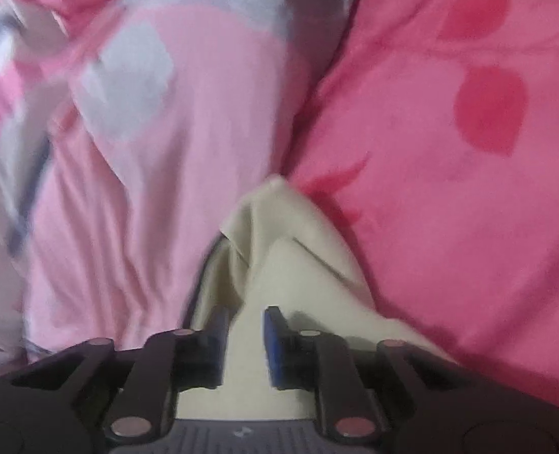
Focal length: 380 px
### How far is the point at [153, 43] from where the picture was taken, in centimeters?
Approx. 30.3 centimeters.

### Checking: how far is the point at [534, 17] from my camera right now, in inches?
Approx. 5.1 inches.

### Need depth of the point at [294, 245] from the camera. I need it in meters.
Approx. 0.181 meters.

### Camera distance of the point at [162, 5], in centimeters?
Approx. 30.3 centimeters.

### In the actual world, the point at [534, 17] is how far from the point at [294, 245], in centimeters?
Approx. 16.7 centimeters.

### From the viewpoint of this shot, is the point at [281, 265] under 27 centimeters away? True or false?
True.

